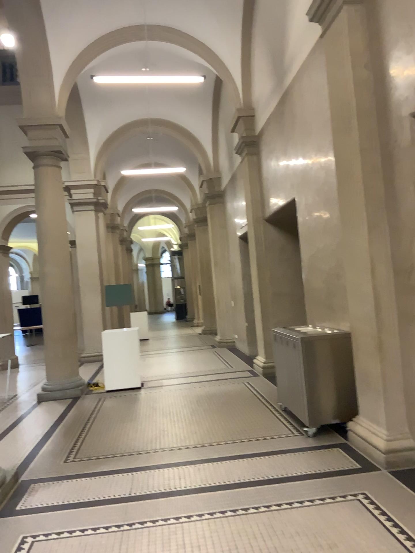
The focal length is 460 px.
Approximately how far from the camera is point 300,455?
13.7 feet

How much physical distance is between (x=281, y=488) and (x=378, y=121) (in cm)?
303

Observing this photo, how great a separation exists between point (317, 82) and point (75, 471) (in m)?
4.57

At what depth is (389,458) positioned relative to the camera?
3.74 metres

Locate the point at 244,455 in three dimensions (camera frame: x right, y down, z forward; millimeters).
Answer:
(347, 1710, 4254)

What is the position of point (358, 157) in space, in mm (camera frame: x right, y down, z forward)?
(1313, -974, 3980)

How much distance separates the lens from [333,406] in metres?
4.51

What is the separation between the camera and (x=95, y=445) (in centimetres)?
474

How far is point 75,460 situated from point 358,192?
3602 mm

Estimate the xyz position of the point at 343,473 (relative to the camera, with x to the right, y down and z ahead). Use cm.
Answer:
(110, 163, 370)

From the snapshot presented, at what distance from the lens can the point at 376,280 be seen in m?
3.92

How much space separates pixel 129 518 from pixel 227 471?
1.01 meters

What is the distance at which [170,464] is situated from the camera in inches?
164

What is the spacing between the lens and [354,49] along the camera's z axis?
397 centimetres

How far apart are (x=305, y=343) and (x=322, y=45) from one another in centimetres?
297

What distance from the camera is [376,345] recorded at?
3.95m

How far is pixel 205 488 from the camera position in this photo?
364cm
